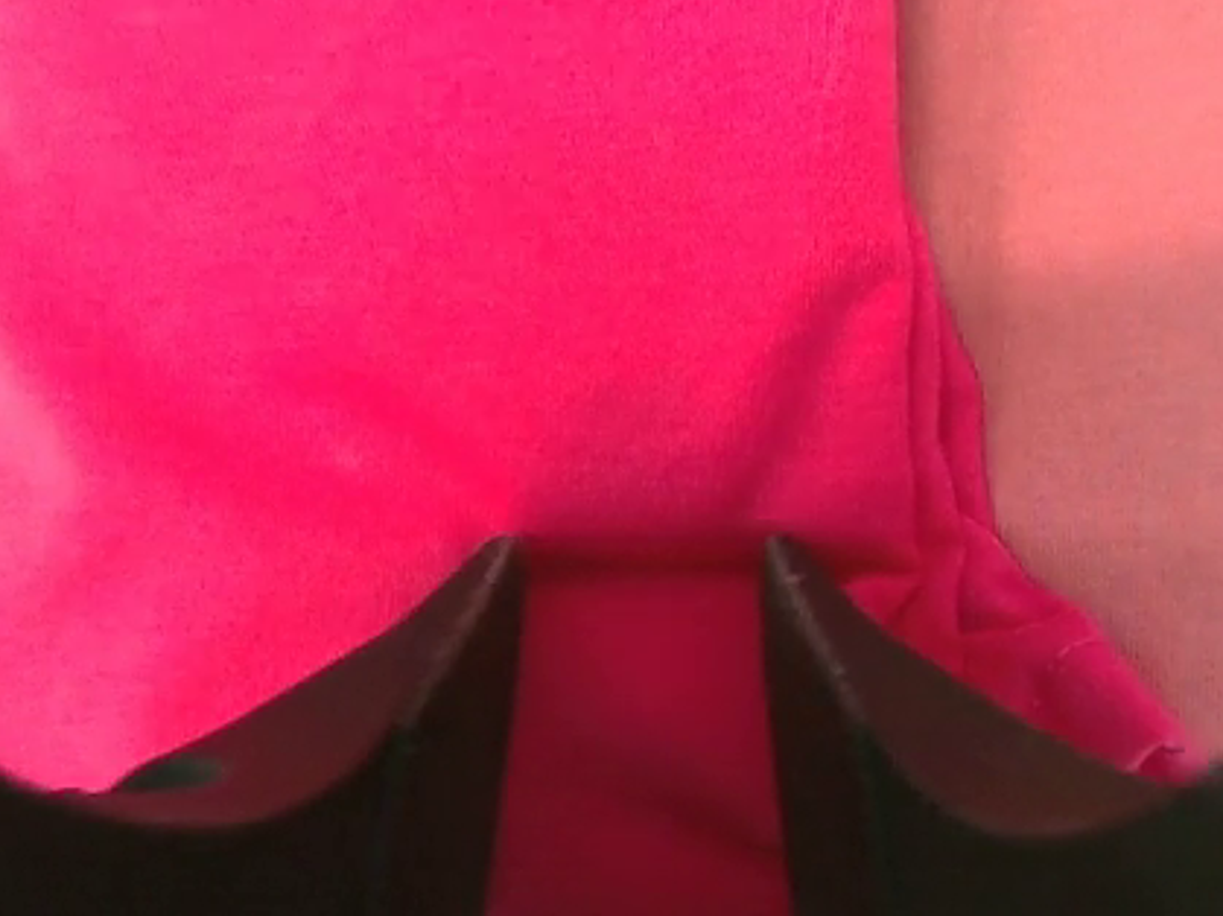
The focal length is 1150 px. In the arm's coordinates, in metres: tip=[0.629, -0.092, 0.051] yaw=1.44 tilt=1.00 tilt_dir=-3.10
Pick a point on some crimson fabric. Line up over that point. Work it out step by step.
Crimson fabric: at (307, 147)
Where the gripper would land: (638, 562)
Offset right in the picture ≈ -0.033 m
Offset up in the picture ≈ 0.048 m
Picture right, in the arm's axes = (cos(yaw), sin(yaw)) = (cos(1.44), sin(1.44)) = (0.130, 0.991)
Picture up, in the arm's axes = (-sin(yaw), cos(yaw)) = (-0.991, 0.130)
Move = offset right · picture right + offset up · picture up = -0.033 · (0.130, 0.991) + 0.048 · (-0.991, 0.130) = (-0.052, -0.026) m
Target = tip + move = (0.629, -0.092) + (-0.052, -0.026) = (0.577, -0.118) m
Distance to move = √((-0.052)² + (-0.026)²) = 0.058 m
Already lined up (within 0.02 m)? 0.058 ≥ 0.02, so no
